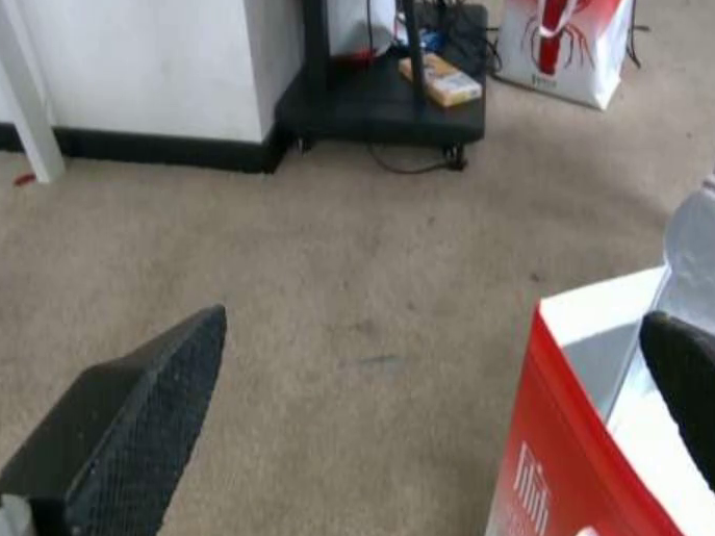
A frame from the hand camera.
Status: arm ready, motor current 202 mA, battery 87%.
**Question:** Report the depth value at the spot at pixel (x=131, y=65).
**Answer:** 0.962 m

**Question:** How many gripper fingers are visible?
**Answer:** Two fingers.

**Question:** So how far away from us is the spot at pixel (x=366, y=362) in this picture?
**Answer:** 0.659 m

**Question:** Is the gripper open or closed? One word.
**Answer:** Open

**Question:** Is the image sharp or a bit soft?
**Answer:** A bit soft.

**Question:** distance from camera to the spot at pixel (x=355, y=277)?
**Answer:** 0.779 m

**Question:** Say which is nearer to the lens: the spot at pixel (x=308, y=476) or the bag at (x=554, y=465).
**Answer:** the bag at (x=554, y=465)

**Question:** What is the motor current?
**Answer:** The motor current is 202 mA.

